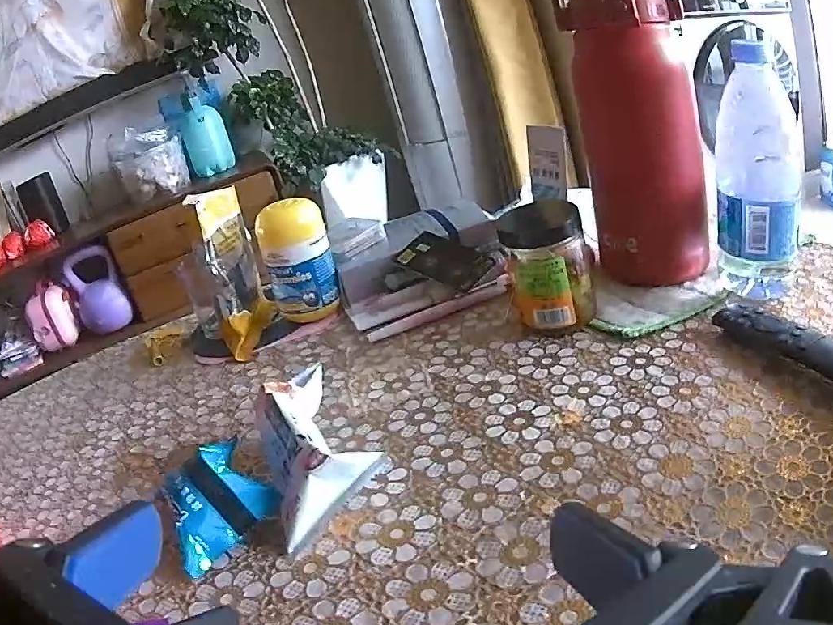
Determine the length of the jar at (548,255).
Approximately 9.4 cm.

Now determine: the jar at (548,255) or the blue snack packet, which is farther from the camera?
The jar.

How far away from the viewer does the red flask at (634,87) sit?
Approximately 36.4 cm.

